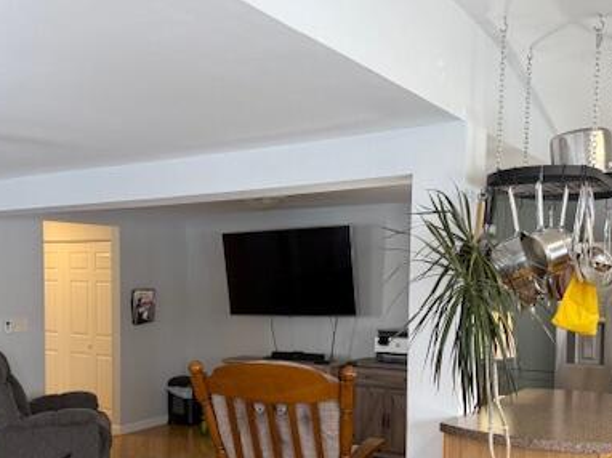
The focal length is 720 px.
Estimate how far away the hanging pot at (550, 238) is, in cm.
263.7
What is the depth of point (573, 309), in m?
2.680
